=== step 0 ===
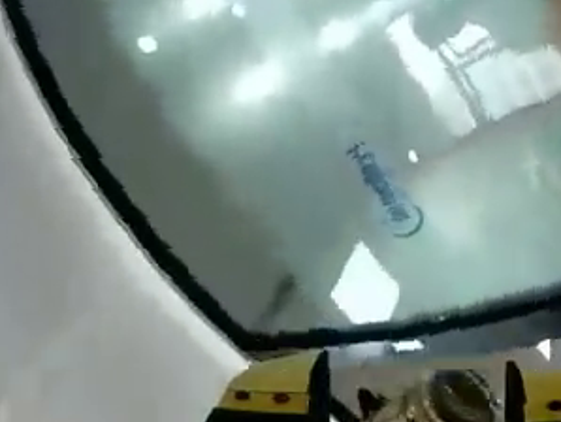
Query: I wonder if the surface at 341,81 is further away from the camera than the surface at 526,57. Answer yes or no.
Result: yes
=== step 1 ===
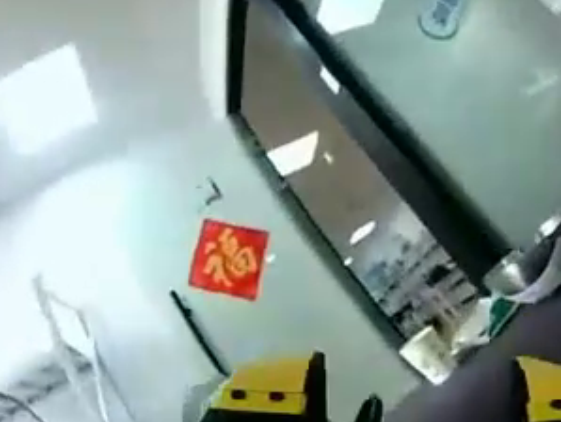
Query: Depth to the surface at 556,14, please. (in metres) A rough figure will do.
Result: 0.47
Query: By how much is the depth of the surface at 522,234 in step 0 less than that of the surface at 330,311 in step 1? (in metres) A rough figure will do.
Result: 1.03
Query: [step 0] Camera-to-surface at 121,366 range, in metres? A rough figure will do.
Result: 1.42
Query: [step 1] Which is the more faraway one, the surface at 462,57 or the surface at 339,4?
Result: surface at 339,4
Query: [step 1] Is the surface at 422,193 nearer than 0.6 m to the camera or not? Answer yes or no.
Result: no
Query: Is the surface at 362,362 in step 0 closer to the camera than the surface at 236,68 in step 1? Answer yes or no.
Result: yes
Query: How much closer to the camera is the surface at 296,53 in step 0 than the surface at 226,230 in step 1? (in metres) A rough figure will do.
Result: 1.16
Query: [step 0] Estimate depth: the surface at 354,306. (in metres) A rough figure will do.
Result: 1.13
